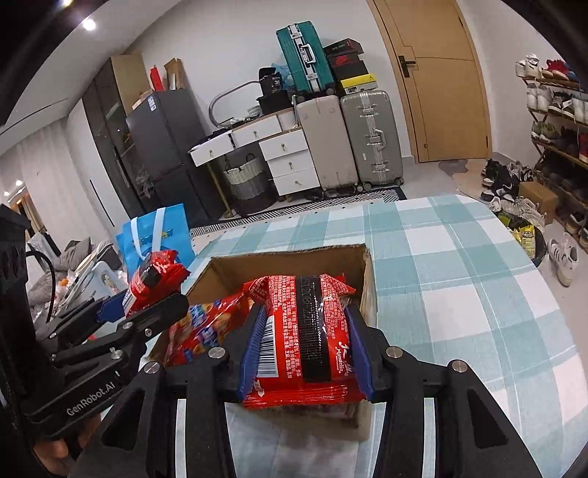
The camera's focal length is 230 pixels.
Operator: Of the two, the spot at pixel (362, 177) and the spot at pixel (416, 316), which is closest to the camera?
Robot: spot at pixel (416, 316)
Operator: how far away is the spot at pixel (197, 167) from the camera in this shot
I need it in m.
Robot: 1.90
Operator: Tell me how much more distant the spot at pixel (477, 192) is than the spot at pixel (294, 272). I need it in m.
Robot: 1.07
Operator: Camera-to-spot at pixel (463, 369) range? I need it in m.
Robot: 0.06
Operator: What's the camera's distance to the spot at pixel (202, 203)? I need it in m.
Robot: 2.00
